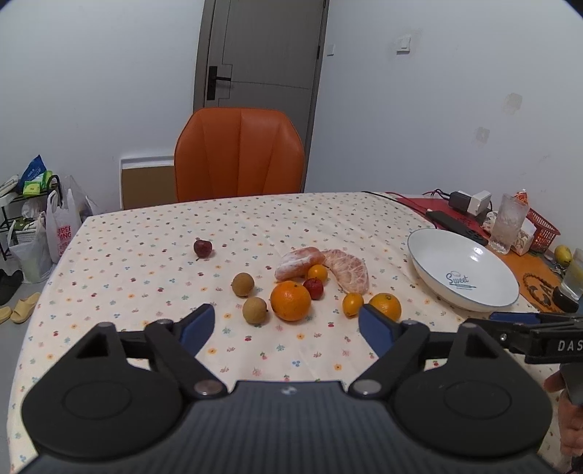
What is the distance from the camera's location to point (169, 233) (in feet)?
1.315

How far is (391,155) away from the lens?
1268 mm

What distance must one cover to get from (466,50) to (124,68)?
1.862 meters

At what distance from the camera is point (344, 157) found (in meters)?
1.636

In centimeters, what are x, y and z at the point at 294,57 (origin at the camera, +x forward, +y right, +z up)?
(160.3, 4.2, 132.4)

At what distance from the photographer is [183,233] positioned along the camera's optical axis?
40.6cm

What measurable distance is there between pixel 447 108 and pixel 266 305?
1.124 m

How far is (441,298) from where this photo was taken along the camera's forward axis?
328 mm

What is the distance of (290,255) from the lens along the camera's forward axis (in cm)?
32.6

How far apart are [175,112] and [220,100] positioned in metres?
0.308

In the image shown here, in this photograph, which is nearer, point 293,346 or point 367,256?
point 293,346

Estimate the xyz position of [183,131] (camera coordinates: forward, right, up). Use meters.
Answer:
(0.861, -0.375, 0.401)

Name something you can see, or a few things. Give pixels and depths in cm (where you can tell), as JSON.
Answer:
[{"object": "small red fruit", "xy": [313, 288], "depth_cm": 30.8}, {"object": "red basket", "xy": [542, 224]}, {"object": "rack", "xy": [35, 196]}, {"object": "glass", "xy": [508, 222]}, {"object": "orange chair", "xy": [238, 153], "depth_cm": 99.2}, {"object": "white plate", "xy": [429, 263]}]

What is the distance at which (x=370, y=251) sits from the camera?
414 mm

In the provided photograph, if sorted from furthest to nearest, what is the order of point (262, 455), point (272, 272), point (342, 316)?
point (272, 272) → point (342, 316) → point (262, 455)

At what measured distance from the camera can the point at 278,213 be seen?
1.652ft

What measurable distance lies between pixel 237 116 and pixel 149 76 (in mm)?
962

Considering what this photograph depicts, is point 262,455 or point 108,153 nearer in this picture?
point 262,455
